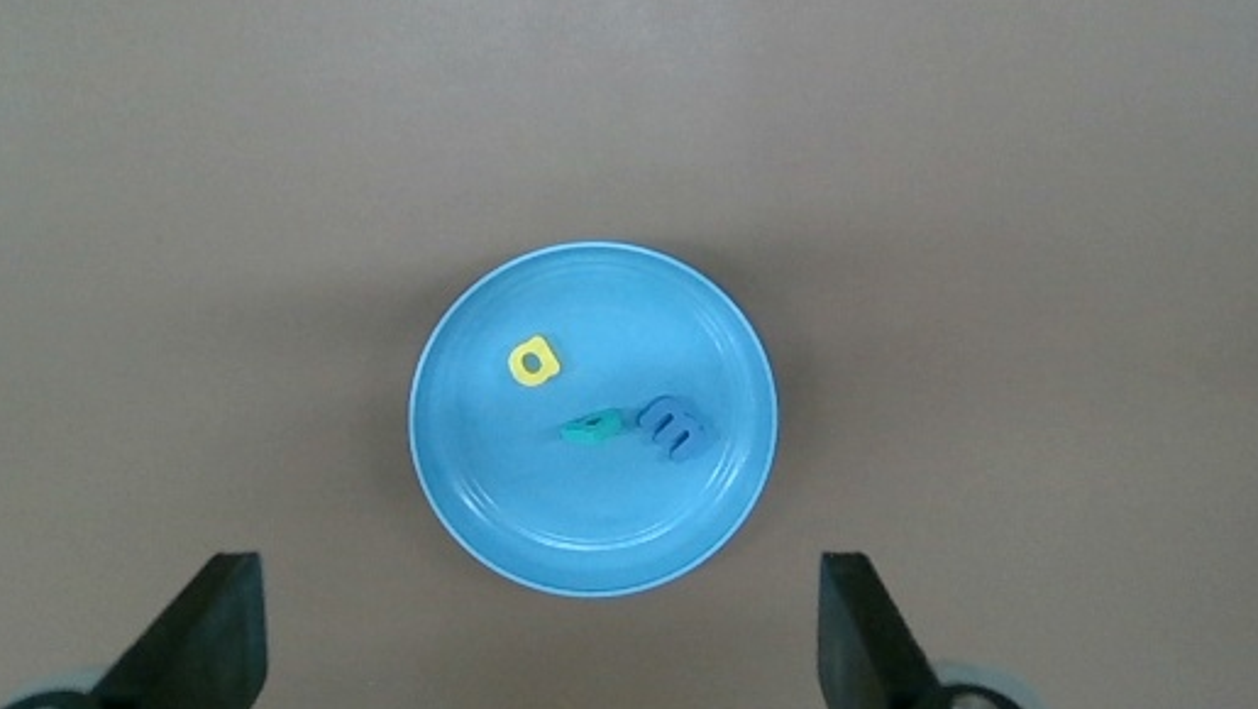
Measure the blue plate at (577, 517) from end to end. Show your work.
True size: about 19.6 cm
Edge pixels: (411, 419), (775, 419)
Size in pixels = 775 - 411 = 364 px
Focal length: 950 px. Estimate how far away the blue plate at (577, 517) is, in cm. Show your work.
Distance = focal length * true size / size in pixels = 950 * 19.6 / 364 = 51.2 cm
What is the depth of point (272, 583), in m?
0.537
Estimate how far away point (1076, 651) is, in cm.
55.8
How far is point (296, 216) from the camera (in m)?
0.516
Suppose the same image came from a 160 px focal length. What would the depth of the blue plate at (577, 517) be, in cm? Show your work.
Distance = focal length * true size / size in pixels = 160 * 19.6 / 364 = 8.6 cm
